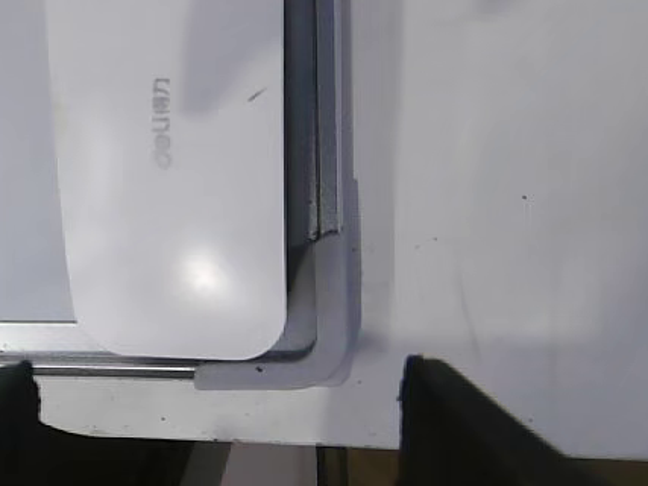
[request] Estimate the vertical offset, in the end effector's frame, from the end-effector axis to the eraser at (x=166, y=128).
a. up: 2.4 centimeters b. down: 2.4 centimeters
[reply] a
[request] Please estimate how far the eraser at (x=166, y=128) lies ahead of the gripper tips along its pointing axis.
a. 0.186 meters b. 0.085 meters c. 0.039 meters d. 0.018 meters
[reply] b
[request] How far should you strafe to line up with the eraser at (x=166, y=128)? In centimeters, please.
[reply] Left: 1.1 centimeters
